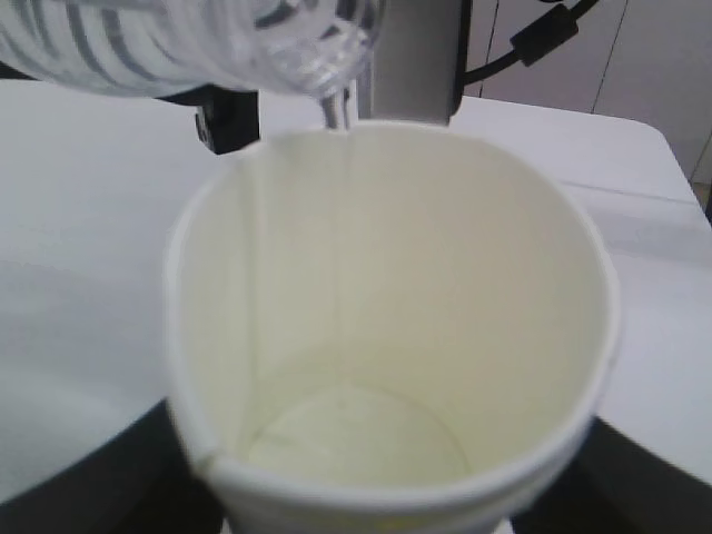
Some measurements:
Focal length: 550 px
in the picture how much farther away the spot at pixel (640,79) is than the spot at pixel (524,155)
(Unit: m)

About 0.998 m.

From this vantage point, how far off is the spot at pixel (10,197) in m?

About 0.324 m.

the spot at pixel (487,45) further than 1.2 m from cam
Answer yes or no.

Yes.

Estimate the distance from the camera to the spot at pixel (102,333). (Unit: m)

About 0.240 m.

